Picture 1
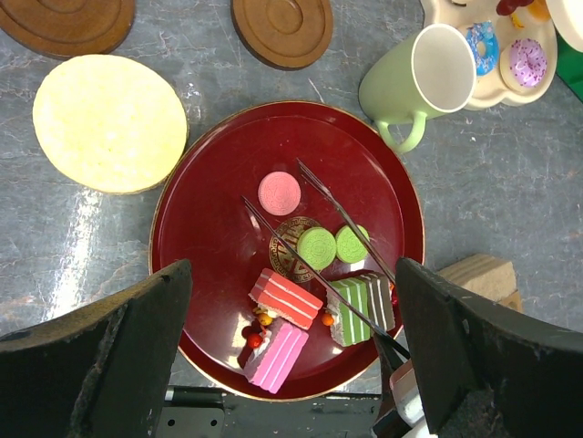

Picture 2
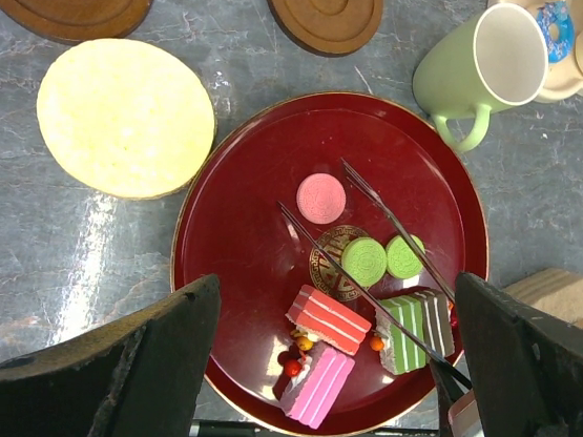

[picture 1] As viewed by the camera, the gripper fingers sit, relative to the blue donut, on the left.
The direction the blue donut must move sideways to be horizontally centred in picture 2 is left.
